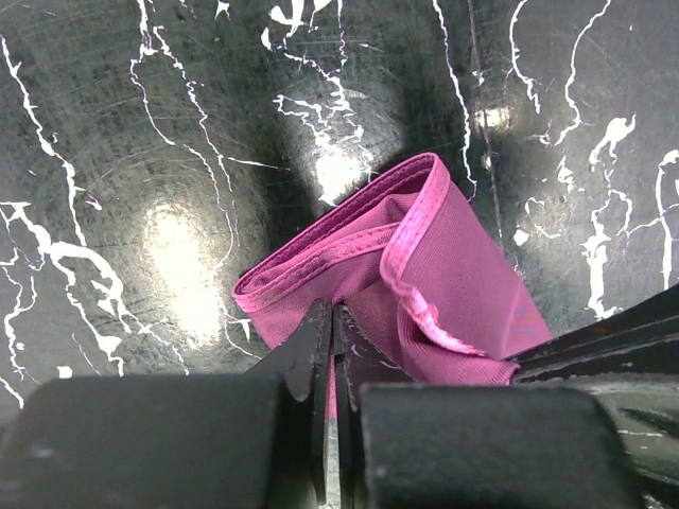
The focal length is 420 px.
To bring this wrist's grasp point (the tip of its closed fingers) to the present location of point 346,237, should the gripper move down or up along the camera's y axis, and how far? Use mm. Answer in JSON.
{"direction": "up", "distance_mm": 27}

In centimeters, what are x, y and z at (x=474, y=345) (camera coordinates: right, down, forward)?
(3.8, 2.5, 11.7)

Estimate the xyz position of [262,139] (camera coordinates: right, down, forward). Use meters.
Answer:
(-0.028, -0.042, 0.145)

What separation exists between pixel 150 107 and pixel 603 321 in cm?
14.3

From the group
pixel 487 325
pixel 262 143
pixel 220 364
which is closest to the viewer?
pixel 487 325

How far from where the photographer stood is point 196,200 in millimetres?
147

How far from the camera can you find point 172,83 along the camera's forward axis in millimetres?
136

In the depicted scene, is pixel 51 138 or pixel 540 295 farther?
pixel 540 295

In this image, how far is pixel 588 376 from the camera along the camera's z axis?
0.262 ft

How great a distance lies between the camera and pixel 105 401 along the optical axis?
0.106 ft

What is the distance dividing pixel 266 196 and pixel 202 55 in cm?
5.1

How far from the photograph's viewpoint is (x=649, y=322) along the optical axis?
0.08 meters

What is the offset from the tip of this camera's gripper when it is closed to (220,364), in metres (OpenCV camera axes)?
(-0.047, 0.023, 0.017)

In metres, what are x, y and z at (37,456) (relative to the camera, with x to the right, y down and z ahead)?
(-0.022, 0.014, 0.030)

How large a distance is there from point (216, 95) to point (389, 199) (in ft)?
0.23

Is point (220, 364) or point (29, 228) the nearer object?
point (29, 228)

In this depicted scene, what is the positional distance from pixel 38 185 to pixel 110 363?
0.07m

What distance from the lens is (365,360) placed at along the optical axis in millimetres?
92

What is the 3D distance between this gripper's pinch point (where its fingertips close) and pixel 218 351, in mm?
53

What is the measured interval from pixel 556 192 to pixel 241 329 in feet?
0.46

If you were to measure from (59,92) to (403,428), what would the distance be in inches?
5.88

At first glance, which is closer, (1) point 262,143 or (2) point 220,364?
(1) point 262,143

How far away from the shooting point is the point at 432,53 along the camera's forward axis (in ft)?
0.48

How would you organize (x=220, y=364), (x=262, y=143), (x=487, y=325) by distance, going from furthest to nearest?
(x=220, y=364), (x=262, y=143), (x=487, y=325)

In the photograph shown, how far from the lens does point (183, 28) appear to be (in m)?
0.13

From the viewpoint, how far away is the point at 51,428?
3.1 centimetres

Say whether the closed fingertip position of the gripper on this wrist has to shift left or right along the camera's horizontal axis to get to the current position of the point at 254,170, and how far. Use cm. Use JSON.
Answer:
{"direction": "left", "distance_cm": 2.9}
